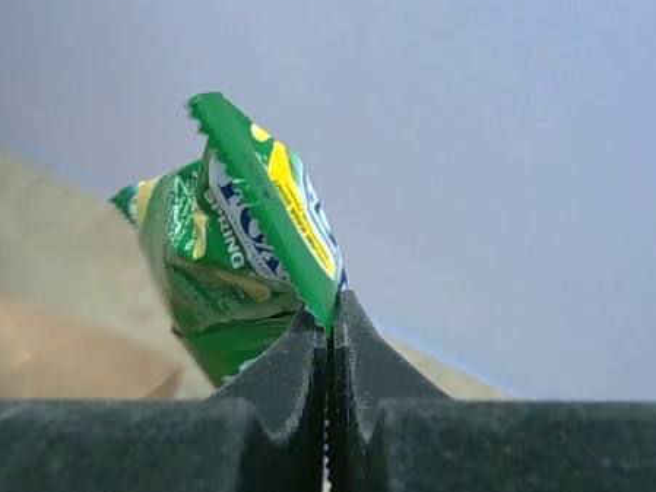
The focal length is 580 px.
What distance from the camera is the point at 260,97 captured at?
28.45 inches

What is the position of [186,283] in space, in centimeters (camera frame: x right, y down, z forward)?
(-4.0, 1.1, 16.3)

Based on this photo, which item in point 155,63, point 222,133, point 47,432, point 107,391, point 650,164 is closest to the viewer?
point 47,432

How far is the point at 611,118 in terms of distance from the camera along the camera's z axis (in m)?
0.597

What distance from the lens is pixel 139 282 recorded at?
2.544ft

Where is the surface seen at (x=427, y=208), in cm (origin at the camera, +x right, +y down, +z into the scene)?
(12.5, -4.8, 72.1)

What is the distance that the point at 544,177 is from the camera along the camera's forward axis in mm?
652

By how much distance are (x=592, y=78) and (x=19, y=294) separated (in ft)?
2.309

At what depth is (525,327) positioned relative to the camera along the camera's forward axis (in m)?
0.761

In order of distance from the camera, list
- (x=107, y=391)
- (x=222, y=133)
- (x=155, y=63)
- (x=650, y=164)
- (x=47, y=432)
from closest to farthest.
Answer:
1. (x=47, y=432)
2. (x=222, y=133)
3. (x=107, y=391)
4. (x=650, y=164)
5. (x=155, y=63)

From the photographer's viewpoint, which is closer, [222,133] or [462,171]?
[222,133]

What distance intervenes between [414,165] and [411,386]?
0.633 meters

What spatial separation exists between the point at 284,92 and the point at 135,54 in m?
0.214

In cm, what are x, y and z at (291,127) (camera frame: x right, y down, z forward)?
(-4.6, -15.0, 73.0)

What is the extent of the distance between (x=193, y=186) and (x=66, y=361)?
260 millimetres

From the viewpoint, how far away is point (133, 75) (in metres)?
0.769

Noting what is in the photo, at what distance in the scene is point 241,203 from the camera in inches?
5.59

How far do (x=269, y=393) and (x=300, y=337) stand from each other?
0.027 metres

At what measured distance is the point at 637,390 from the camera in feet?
2.465

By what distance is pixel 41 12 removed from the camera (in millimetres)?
767

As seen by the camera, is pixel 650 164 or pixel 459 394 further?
pixel 459 394

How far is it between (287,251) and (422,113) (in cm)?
56.3

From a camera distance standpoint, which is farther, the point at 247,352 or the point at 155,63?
the point at 155,63
